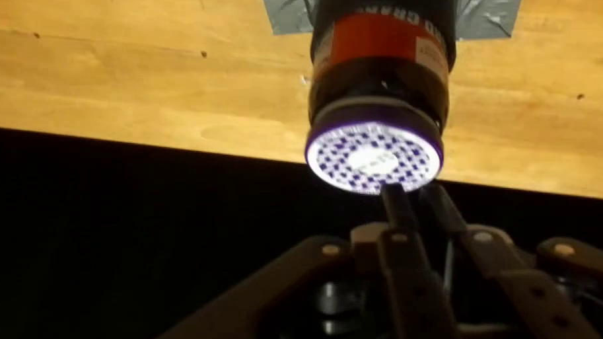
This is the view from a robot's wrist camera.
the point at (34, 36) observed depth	38.3 cm
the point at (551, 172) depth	45.6 cm
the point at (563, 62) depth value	33.2 cm
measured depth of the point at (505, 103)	37.8 cm
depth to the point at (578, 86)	35.0 cm
